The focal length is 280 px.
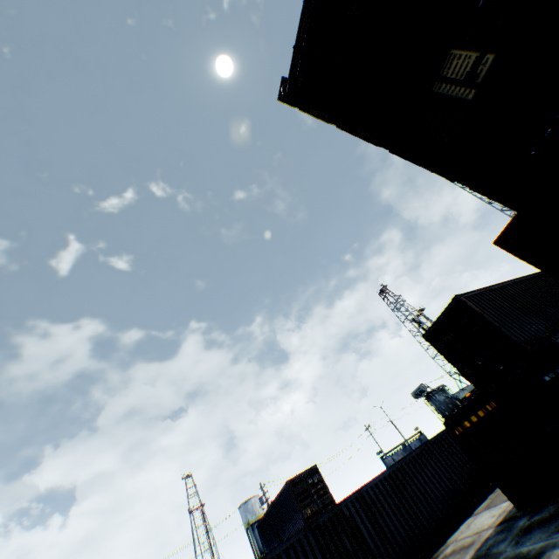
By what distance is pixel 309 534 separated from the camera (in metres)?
10.5

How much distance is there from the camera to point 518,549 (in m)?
6.92

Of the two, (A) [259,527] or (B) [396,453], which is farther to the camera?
(B) [396,453]

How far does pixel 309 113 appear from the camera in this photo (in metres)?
2.96

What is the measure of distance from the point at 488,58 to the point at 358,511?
48.4ft

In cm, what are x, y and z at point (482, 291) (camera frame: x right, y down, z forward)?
(892, 52, 1228)

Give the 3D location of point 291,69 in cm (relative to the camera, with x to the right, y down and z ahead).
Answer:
(14, -244, 325)

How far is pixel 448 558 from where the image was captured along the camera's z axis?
946 cm

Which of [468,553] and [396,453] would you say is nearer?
[468,553]

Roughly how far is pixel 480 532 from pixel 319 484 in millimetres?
12517

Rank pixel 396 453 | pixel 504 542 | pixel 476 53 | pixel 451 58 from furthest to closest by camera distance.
1. pixel 396 453
2. pixel 504 542
3. pixel 451 58
4. pixel 476 53

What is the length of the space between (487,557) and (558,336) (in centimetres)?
640

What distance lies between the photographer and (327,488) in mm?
19781

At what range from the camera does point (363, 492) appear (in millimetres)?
12070

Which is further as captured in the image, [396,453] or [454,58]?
[396,453]

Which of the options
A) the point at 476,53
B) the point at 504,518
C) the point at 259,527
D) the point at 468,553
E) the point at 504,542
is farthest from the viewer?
the point at 259,527

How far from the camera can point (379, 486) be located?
40.6ft

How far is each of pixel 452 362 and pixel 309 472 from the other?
47.4 feet

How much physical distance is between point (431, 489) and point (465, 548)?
11.9 ft

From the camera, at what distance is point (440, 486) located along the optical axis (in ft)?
42.7

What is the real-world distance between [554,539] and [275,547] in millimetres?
8247

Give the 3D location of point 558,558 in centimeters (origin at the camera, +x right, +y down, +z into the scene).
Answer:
(557, 557, 558)

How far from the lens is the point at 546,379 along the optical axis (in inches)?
315
